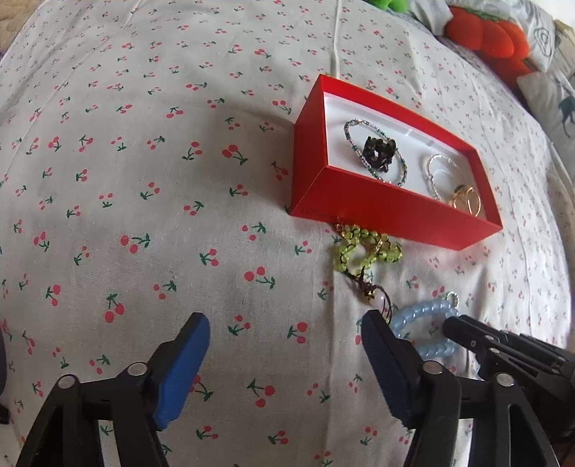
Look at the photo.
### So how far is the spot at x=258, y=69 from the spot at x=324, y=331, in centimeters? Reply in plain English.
The Euclidean distance from the spot at x=258, y=69 to the spot at x=324, y=331 measures 24.4 cm.

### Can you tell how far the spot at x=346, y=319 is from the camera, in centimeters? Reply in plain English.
The spot at x=346, y=319 lies at roughly 16.6 cm from the camera.

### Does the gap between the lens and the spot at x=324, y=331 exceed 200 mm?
No.

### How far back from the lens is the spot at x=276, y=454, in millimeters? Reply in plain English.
The estimated depth of the spot at x=276, y=454 from the camera is 117 mm.

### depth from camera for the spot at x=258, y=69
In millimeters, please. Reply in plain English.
Looking through the camera, the spot at x=258, y=69 is about 224 mm away.

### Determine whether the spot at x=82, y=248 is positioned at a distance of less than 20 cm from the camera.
Yes.

